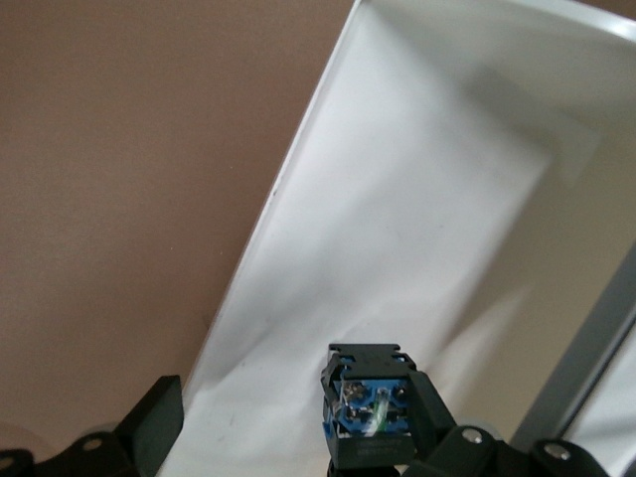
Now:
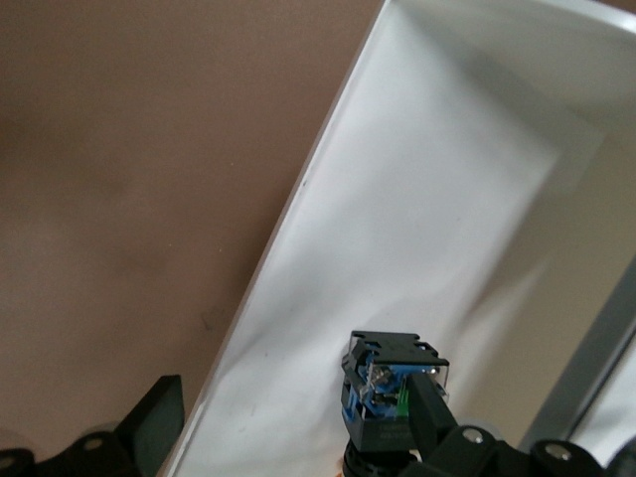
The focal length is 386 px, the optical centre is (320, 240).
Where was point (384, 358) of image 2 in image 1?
[356, 373]
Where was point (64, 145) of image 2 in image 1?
[66, 150]
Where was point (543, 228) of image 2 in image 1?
[534, 236]
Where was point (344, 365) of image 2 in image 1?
[322, 379]
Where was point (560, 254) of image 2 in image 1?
[554, 264]
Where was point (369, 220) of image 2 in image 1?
[346, 229]
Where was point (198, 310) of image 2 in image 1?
[199, 312]
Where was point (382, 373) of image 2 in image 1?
[355, 388]
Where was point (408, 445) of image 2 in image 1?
[389, 460]
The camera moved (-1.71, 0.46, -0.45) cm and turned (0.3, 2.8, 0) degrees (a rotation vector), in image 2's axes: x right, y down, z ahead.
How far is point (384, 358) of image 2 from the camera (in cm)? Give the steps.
In image 1: (356, 373)
Lens distortion: small
Corrected for the turn = (356, 373) rotated by (-0.3, -2.8, 0) degrees = (337, 375)
Disparity in x = 337 - 384 = -47 px
Pixels from centre = 337 - 320 = 17 px
Depth = (focal length * move right - pixels from centre * move ahead) / disparity = (386 * (-1.71) - 17 * (-0.45)) / (-47) = (-660.06 - (-7.65)) / (-47) = -652.41 / (-47) = 13.9 cm
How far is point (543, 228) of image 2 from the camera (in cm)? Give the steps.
In image 1: (534, 236)
Lens distortion: small
Corrected for the turn = (534, 236) rotated by (-0.3, -2.8, 0) degrees = (510, 238)
Disparity in x = 510 - 543 = -33 px
Pixels from centre = 510 - 320 = 190 px
Depth = (focal length * move right - pixels from centre * move ahead) / disparity = (386 * (-1.71) - 190 * (-0.45)) / (-33) = (-660.06 - (-85.5)) / (-33) = -574.56 / (-33) = 17.4 cm
